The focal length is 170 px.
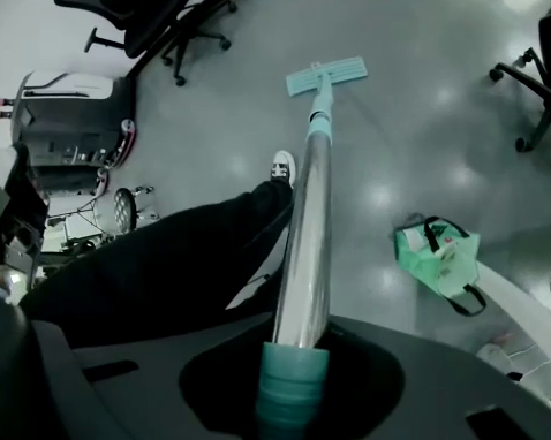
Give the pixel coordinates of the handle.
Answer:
(308,228)

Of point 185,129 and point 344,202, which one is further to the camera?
point 185,129

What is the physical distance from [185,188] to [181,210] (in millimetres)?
152

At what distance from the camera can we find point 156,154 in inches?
46.85

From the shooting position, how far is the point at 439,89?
457 mm

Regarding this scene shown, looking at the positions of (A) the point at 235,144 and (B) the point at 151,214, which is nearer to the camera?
(A) the point at 235,144

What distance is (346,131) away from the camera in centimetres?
66.4

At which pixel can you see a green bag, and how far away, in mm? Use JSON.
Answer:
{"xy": [437, 255], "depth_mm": 388}

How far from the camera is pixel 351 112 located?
0.642m

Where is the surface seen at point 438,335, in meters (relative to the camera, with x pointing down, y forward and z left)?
(0.622, 0.577, -0.847)

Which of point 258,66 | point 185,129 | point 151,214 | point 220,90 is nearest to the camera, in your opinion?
point 258,66

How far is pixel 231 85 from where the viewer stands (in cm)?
85.8

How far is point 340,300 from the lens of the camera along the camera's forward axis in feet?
2.557

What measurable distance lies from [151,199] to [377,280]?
1.638 metres

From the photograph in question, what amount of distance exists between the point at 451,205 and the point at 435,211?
0.269 ft

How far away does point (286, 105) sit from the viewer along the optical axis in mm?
755

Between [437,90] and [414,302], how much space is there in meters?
0.993

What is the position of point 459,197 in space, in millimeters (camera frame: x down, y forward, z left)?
(-104, 499, -767)

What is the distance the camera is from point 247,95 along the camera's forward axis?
0.827 m
